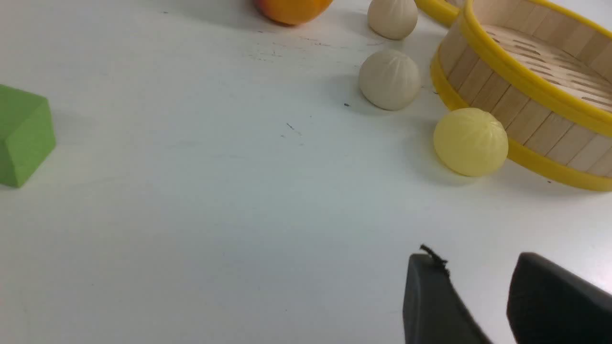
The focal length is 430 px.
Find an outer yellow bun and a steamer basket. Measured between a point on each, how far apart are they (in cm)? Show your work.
Outer yellow bun: pixel (470, 137), depth ≈ 30.4 cm
Steamer basket: pixel (532, 87), depth ≈ 32.7 cm
Offset across the image ≈ 6.7 cm
Depth offset = 32.7 - 30.4 = 2.3 cm
Distance = √(offset across the image² + depth offset²) = √(6.7² + 2.3²) = 7.1 cm
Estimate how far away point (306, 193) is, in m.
0.268
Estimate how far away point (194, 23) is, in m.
0.363
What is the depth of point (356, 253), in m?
0.247
